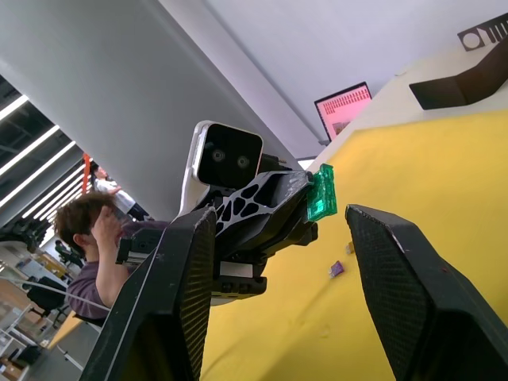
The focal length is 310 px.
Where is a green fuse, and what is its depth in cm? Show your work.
Position in the image: (321, 194)
Edges: (321, 164), (321, 218)
Size in the image = 218 - 164 = 54 px
Physical size ≈ 1.8 cm
Depth = focal length * physical size / size in the image = 310 * 1.8 / 54 = 10.3 cm
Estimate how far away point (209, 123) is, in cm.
19.0
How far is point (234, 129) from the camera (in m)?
0.194
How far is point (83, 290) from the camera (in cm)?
92.8
